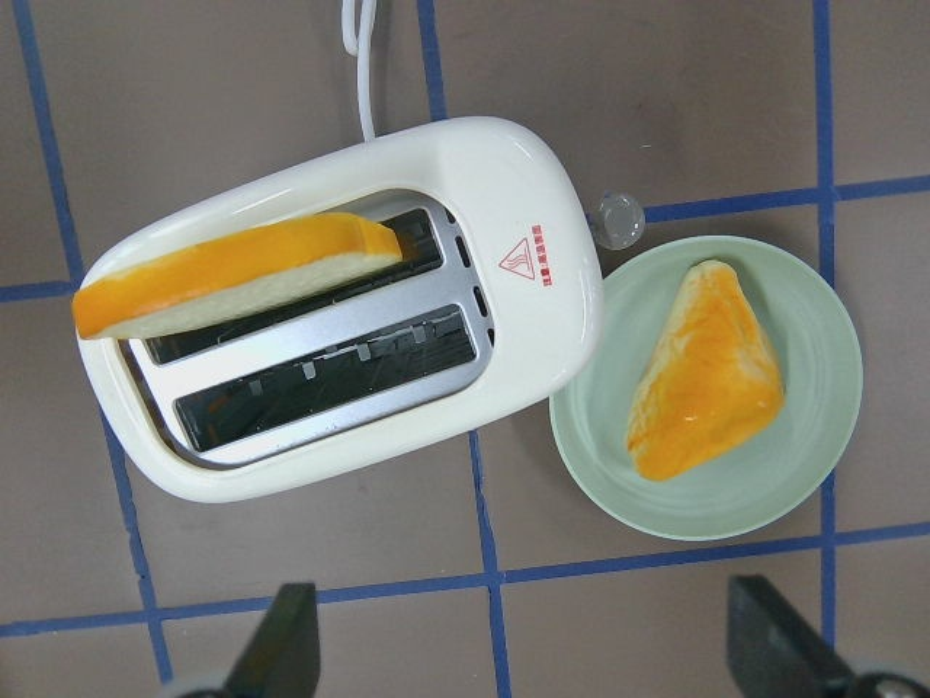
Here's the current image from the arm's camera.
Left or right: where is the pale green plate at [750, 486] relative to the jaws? right
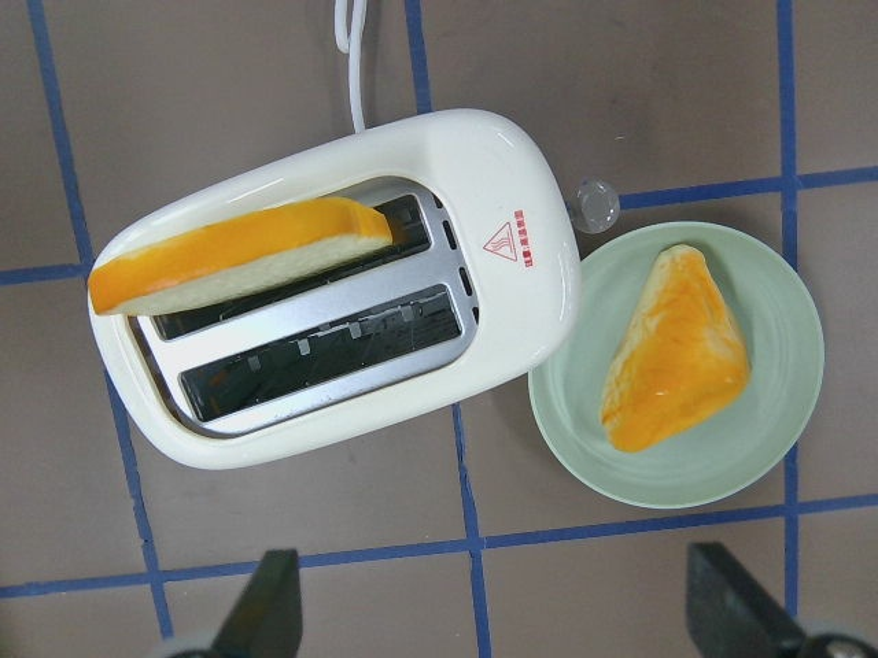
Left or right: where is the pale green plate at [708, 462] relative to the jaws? right
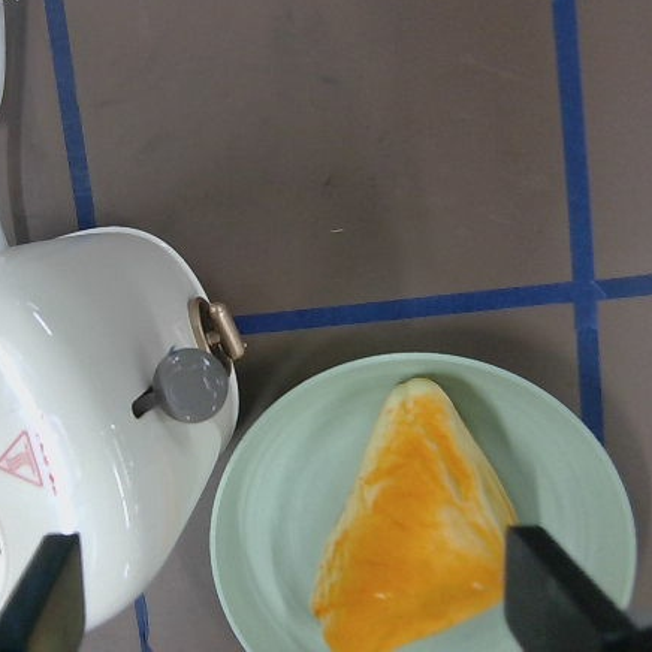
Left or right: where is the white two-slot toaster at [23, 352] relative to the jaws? left
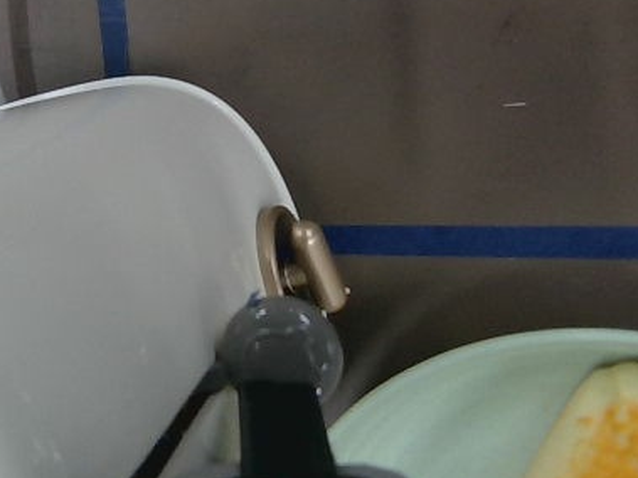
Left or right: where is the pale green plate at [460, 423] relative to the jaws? right
